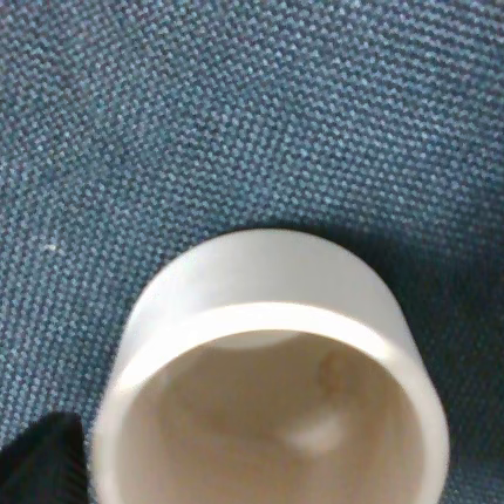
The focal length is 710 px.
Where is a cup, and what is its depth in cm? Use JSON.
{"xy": [270, 427], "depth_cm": 14.4}
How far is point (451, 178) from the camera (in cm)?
13.0
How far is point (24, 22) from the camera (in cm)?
11.7
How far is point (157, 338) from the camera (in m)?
0.103
